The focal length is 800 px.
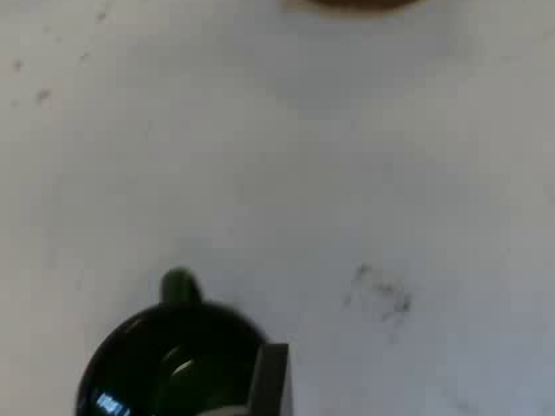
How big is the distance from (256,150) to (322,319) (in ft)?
0.352

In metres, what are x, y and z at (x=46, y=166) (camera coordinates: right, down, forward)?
(-0.134, -0.024, 0.480)

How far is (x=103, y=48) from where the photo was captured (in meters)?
0.503

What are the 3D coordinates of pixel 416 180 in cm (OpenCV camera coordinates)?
(7.8, -1.5, 44.6)

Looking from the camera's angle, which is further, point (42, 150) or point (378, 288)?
point (42, 150)

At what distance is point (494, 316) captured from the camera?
1.355ft

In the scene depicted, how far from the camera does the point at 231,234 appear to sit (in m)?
0.450

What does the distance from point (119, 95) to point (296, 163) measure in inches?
4.61

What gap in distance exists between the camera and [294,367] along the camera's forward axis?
16.42 inches

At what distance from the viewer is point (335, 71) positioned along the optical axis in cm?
47.7

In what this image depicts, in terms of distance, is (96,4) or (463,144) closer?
(463,144)

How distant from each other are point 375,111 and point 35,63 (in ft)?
0.689

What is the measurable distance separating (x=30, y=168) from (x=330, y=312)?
7.72 inches

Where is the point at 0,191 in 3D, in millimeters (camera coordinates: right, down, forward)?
(-159, -9, 478)

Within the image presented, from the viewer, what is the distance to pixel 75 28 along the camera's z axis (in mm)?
510

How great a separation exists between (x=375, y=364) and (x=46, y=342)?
177 millimetres

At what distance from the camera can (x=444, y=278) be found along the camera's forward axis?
42.4 cm

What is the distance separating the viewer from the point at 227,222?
0.453m

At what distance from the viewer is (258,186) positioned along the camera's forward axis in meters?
0.458

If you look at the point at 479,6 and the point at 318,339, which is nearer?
the point at 318,339

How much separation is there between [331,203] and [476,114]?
0.098m
